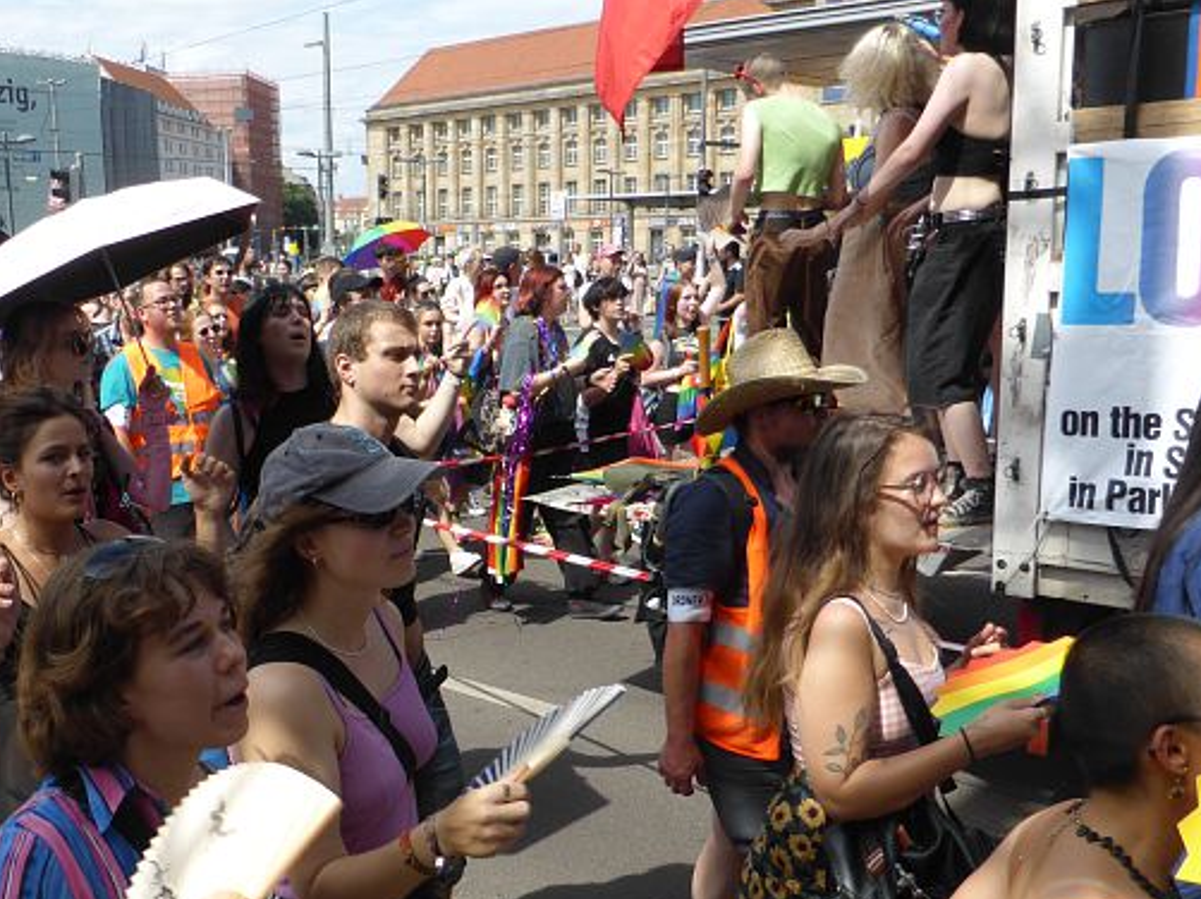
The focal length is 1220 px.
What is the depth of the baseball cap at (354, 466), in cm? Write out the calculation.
Edge pixels: (260, 477), (438, 466)
Actual size ≈ 27.5 cm
Size in pixels = sqrt((438 - 260)^2 + (477 - 466)^2) = 178 px
Depth = focal length * actual size / size in pixels = 1220 * 27.5 / 178 = 188.5 cm
